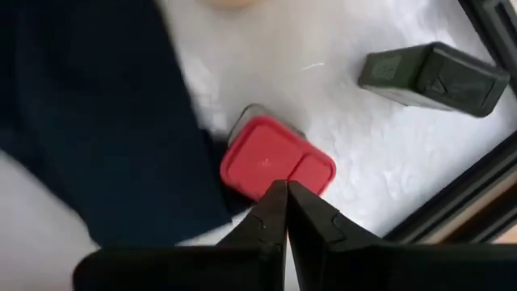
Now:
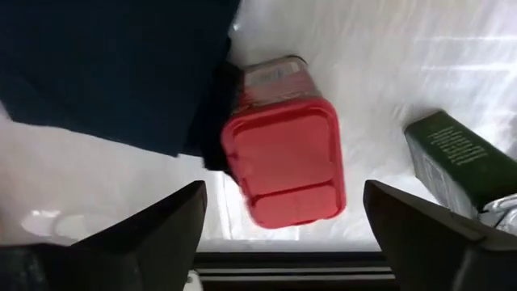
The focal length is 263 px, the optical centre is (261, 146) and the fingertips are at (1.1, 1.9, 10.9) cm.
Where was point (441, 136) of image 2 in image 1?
[376, 69]
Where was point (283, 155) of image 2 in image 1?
[263, 162]
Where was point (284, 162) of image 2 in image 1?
[268, 165]
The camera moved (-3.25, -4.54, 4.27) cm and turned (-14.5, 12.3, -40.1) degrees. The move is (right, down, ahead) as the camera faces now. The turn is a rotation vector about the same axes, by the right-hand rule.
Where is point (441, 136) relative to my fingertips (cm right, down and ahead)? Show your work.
In image 1: (376, 69)
Lens distortion: small
Without the rotation = (376, 69) rotated by (14.5, -12.3, 40.1) degrees = (366, 82)
Parallax in x = 366 − 441 = -75 px
Pixels from centre = 366 − 261 = 105 px
Depth = (focal length × move right − pixels from centre × move ahead) ÷ parallax = (263 × (-3.25) − 105 × 4.27) ÷ (-75) = (-854.75 − 448.35) ÷ (-75) = -1303.1 ÷ (-75) = 17.4 cm
Right of the camera = (x − centre x) × depth ÷ focal length = (441 − 261) × 17.4 ÷ 263 = 11.9 cm
Down from the camera = (y − centre y) × depth ÷ focal length = (136 − 146) × 17.4 ÷ 263 = -0.7 cm
From the fingertips = (right, down, depth) − fingertips = (11.9, -0.7, 17.4) − (1.1, 1.9, 10.9) = (10.8, -2.6, 6.5) cm
If I closed now, would that point be between the fingertips? no
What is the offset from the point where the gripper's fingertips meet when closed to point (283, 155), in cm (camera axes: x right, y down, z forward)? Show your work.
In image 1: (263, 162)
Lens distortion: small
Without the rotation = (263, 162) rotated by (14.5, -12.3, 40.1) degrees = (222, 77)
Parallax in y = 77 − 155 = -78 px
Pixels from centre = 77 − 146 = -69 px
Depth = (focal length × move down − pixels from centre × move ahead) ÷ parallax = (263 × (-4.54) − (-69) × 4.27) ÷ (-78) = (-1194.02 − (-294.63)) ÷ (-78) = -899.39 ÷ (-78) = 11.5 cm
Right of the camera = (x − centre x) × depth ÷ focal length = (283 − 261) × 11.5 ÷ 263 = 1.0 cm
Down from the camera = (y − centre y) × depth ÷ focal length = (155 − 146) × 11.5 ÷ 263 = 0.4 cm
From the fingertips = (right, down, depth) − fingertips = (1.0, 0.4, 11.5) − (1.1, 1.9, 10.9) = (-0.1, -1.5, 0.6) cm
If I closed now, would that point be between the fingertips? maybe
